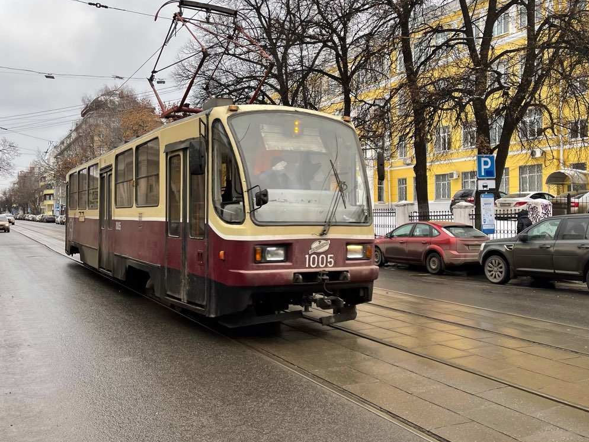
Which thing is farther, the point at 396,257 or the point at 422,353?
the point at 396,257

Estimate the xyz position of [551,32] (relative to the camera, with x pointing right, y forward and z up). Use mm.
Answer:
(7546, 17448, 5529)

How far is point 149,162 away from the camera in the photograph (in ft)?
31.2

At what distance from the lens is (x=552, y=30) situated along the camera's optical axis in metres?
17.5

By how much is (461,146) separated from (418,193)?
5.76m

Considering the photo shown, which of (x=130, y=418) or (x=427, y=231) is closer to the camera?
(x=130, y=418)

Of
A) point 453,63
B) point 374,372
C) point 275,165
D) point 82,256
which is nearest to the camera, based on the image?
point 374,372

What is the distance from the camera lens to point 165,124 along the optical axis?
30.0ft

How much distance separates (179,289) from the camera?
8.05 metres

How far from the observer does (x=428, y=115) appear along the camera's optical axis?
18.7 m

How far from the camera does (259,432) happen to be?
446 cm

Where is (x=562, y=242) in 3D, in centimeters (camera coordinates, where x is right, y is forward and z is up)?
(559, 1256, -45)

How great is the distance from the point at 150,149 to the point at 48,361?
160 inches

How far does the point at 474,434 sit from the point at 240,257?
3237 mm

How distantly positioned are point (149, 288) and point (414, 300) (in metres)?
4.82

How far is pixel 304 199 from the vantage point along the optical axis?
7238 mm

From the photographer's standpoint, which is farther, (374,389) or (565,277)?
(565,277)

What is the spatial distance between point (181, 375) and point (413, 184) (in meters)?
46.0

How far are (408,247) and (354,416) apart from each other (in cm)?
1288

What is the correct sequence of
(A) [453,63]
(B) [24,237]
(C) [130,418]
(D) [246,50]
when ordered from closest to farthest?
(C) [130,418] < (A) [453,63] < (D) [246,50] < (B) [24,237]

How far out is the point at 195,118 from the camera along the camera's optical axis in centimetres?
777

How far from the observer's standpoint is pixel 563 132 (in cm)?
2428

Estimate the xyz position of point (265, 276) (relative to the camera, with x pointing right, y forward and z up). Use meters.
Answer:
(-0.33, 6.76, -0.64)
